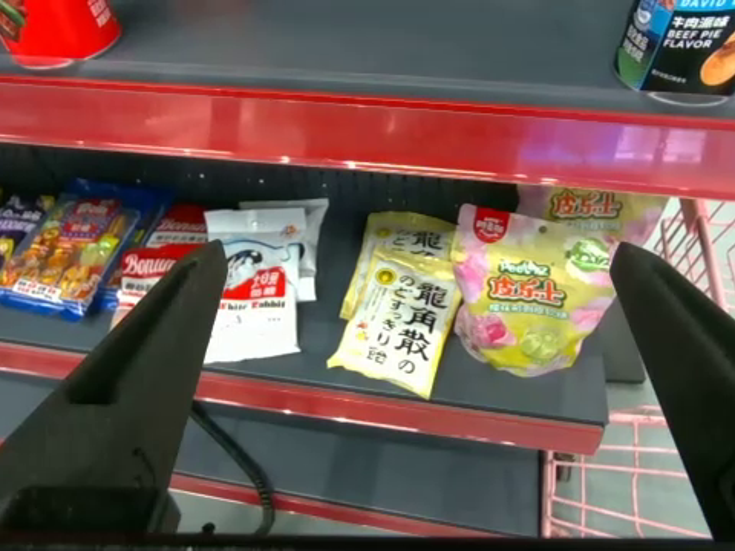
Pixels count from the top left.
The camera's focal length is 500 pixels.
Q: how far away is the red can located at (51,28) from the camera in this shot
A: 0.283 metres.
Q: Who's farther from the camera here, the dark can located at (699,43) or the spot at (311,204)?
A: The spot at (311,204).
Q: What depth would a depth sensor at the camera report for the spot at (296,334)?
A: 0.655 metres.
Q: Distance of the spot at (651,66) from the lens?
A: 0.240 metres.
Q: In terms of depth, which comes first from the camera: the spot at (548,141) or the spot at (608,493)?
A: The spot at (548,141).
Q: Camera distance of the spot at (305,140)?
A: 0.280 metres.
